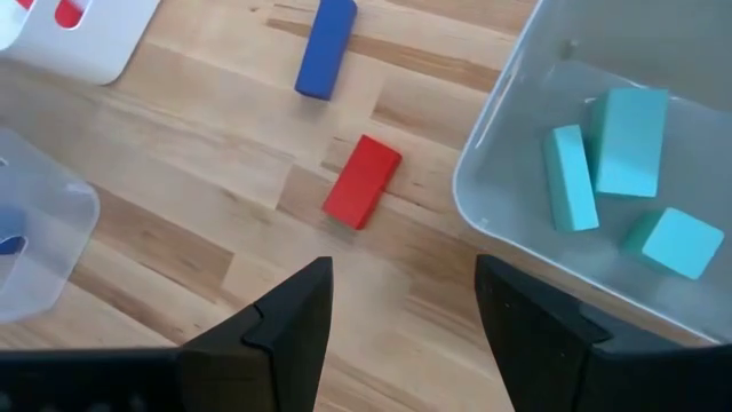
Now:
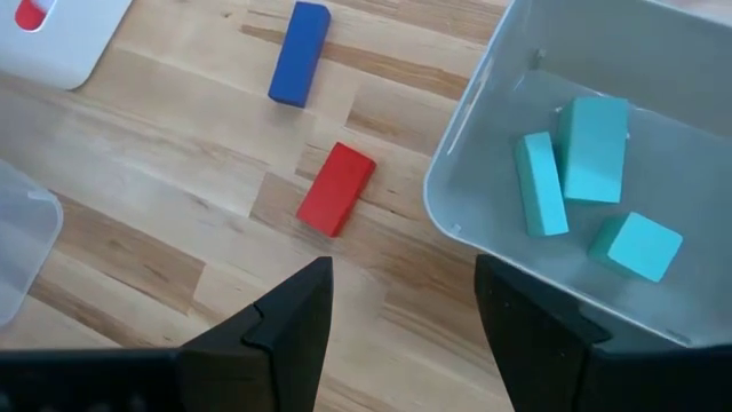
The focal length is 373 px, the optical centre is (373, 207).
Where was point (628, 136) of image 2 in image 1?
[666, 129]
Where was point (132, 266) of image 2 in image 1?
[163, 255]
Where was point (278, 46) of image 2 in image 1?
[304, 39]
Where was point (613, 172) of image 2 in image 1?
[649, 166]
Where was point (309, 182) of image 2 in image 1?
[335, 175]
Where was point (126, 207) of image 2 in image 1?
[157, 199]
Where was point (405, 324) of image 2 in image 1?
[430, 317]
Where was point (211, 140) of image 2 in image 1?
[238, 133]
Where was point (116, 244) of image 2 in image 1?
[148, 234]
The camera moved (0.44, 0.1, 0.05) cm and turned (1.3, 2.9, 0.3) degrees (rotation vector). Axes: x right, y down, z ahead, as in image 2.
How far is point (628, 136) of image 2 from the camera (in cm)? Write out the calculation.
In image 1: (666, 129)
Lens distortion: small
Without the rotation = (666, 129) rotated by (-1.3, -2.9, -0.3) degrees = (635, 139)
Shift in x = 635 - 628 = 7 px, too small to triangulate
Estimated depth: about 24.1 cm
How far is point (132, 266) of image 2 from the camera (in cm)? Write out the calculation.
In image 1: (163, 255)
Lens distortion: small
Without the rotation = (163, 255) rotated by (-1.3, -2.9, -0.3) degrees = (137, 266)
Shift in x = 137 - 132 = 5 px, too small to triangulate
Estimated depth: about 29.6 cm
